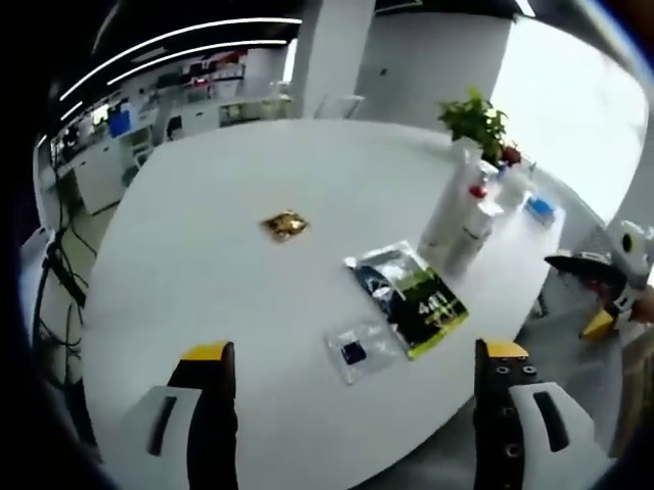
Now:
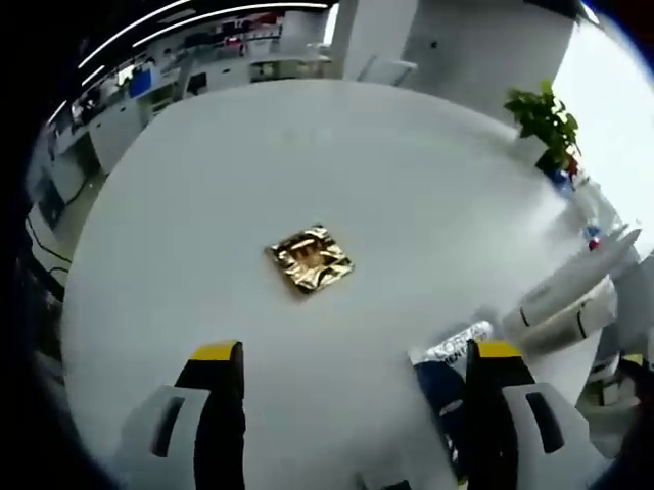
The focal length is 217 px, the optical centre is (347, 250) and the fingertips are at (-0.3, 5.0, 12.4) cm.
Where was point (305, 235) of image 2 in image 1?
[282, 214]
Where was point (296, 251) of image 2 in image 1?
[277, 221]
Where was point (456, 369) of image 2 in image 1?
[380, 270]
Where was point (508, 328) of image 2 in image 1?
[422, 249]
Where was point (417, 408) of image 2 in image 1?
[357, 293]
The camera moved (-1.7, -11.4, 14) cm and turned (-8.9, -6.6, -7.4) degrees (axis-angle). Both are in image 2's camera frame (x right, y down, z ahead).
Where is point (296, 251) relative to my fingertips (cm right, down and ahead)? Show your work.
In image 1: (277, 221)
Lens distortion: small
Corrected for the turn = (277, 221) rotated by (8.9, 6.6, 7.4) degrees = (308, 180)
Parallax in y = 180 - 251 = -71 px
Pixels from centre = 180 - 250 = -70 px
Depth = (focal length * move down - pixels from centre * move ahead) / parallax = (217 * (-11.4) - (-70) * 14) / (-71) = (-2473.8 - (-980)) / (-71) = -1493.8 / (-71) = 21.0 cm
Right of the camera ~ -5.1 cm
Down from the camera ~ 0.1 cm
From the fingertips = (right, down, depth) - fingertips = (-5.1, 0.1, 21.0) - (-0.3, 5.0, 12.4) = (-4.8, -4.9, 8.6) cm
Between the fingers? no
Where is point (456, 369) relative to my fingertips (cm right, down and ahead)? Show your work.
In image 1: (380, 270)
Lens distortion: too large to triangulate
Depth by eye ~ 15.4 cm
Right of the camera ~ 9.7 cm
Down from the camera ~ 10.5 cm
From the fingertips = (right, down, depth) - fingertips = (9.7, 10.5, 15.4) - (-0.3, 5.0, 12.4) = (10.0, 5.5, 3.0) cm
Between the fingers? no
